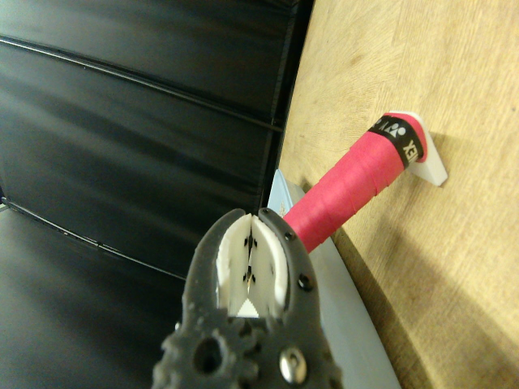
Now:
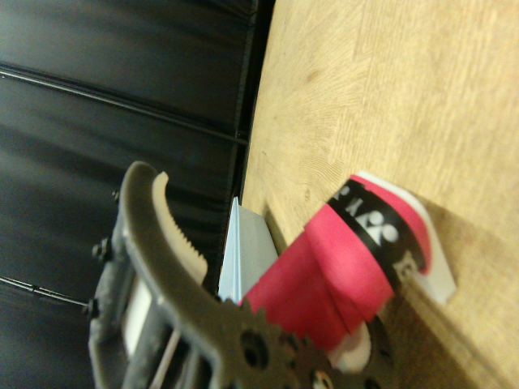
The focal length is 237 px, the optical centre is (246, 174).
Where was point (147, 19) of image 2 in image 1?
[197, 13]
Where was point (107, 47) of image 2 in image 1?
[161, 40]
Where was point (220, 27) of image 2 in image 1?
[264, 19]
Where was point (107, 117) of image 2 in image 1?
[159, 103]
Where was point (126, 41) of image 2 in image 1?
[178, 34]
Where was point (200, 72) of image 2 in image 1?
[243, 62]
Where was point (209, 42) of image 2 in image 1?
[252, 34]
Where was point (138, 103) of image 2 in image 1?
[186, 91]
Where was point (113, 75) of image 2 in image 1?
[166, 66]
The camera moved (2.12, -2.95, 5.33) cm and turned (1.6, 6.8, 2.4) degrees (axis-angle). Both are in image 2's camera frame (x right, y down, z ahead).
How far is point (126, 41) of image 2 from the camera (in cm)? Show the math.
Same point in image 1: (178, 34)
Lens distortion: small
Without the rotation = (178, 34) rotated by (-1.6, -6.8, -2.4) degrees = (142, 41)
Parallax in x = 142 - 126 = 16 px
Pixels from centre = 142 - 246 = -104 px
Depth = (focal length * move right - pixels from centre * move ahead) / parallax = (237 * 2.12 - (-104) * 5.33) / 16 = (502.44 - (-554.32)) / 16 = 1056.76 / 16 = 66.0 cm
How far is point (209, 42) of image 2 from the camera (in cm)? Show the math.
Same point in image 1: (252, 34)
Lens distortion: small
Without the rotation = (252, 34) rotated by (-1.6, -6.8, -2.4) degrees = (218, 43)
Parallax in x = 218 - 209 = 9 px, too small to triangulate
Depth: about 66.2 cm
